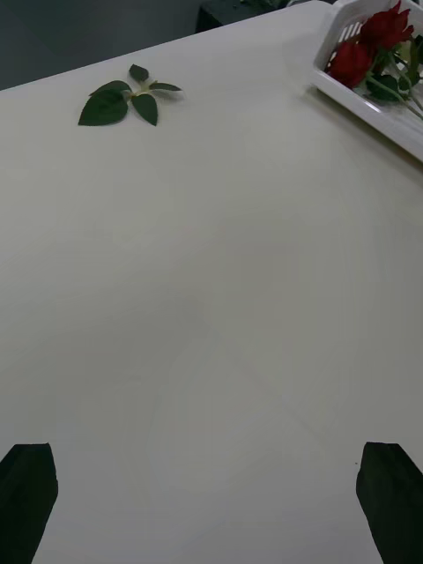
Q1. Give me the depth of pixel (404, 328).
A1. roughly 39.1 centimeters

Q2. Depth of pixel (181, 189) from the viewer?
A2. roughly 41.4 centimeters

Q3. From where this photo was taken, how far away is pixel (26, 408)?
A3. roughly 26.2 centimeters

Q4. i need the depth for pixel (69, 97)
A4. roughly 44.8 centimeters

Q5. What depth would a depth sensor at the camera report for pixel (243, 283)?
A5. roughly 36.8 centimeters

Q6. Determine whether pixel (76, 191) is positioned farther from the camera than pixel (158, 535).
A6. yes

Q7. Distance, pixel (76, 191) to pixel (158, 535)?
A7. roughly 32.7 centimeters

